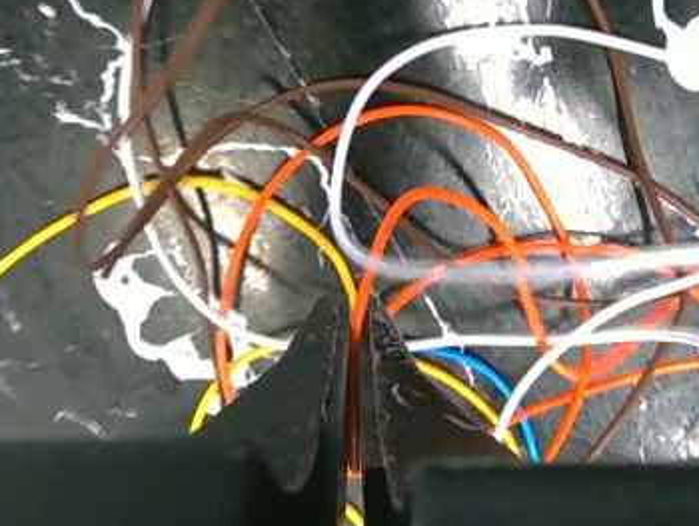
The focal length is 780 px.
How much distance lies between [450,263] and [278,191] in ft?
0.132

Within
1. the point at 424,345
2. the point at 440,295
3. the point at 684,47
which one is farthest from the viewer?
the point at 440,295

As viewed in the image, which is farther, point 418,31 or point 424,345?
point 418,31

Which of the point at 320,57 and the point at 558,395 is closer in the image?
the point at 320,57

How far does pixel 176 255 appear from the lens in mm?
171

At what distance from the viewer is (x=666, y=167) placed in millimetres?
161

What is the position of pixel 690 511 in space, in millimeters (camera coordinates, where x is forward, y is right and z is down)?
(34, 15, 11)

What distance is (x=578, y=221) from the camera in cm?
16.6

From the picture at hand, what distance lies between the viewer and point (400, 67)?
0.508 ft

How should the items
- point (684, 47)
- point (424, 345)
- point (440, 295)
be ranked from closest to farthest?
point (424, 345), point (684, 47), point (440, 295)

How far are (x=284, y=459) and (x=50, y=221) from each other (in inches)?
4.45

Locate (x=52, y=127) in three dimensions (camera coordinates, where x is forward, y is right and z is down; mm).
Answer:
(162, -62, -28)

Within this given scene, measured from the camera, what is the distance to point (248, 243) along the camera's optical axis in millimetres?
170

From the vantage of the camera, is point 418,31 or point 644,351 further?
point 644,351

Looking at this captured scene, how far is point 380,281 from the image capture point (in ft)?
0.564

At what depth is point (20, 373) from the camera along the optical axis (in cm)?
18.4

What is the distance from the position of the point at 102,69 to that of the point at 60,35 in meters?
0.010

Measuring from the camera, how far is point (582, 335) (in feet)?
0.575

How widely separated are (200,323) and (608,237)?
3.62 inches

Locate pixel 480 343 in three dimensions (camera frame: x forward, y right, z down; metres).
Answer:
(0.177, 0.030, 0.018)

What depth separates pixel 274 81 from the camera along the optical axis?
15.7 cm

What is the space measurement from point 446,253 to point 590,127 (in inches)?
1.58

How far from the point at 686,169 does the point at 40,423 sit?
0.517 feet
